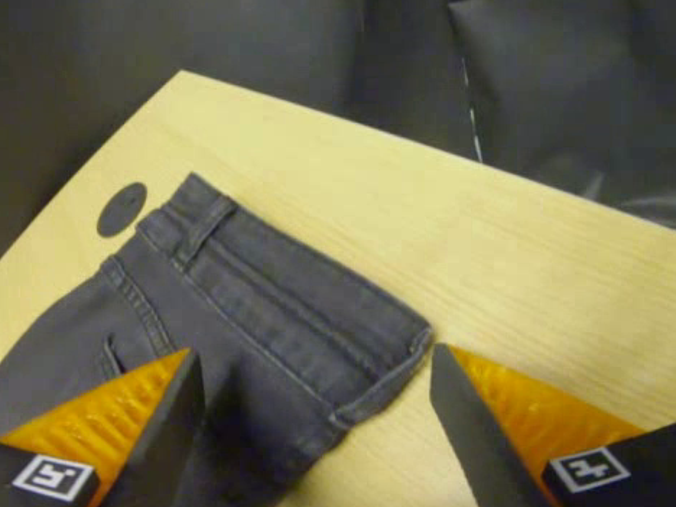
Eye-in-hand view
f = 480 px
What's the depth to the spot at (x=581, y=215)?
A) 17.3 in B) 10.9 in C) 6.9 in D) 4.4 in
C)
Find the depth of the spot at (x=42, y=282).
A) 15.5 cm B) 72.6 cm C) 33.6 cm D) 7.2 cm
C)
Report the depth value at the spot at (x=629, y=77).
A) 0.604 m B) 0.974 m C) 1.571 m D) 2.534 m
A)
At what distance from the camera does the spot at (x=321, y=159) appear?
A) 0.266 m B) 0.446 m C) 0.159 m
A)
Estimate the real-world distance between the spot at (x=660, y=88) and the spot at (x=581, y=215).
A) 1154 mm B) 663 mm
B)
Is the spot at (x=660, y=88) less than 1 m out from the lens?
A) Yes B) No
A)
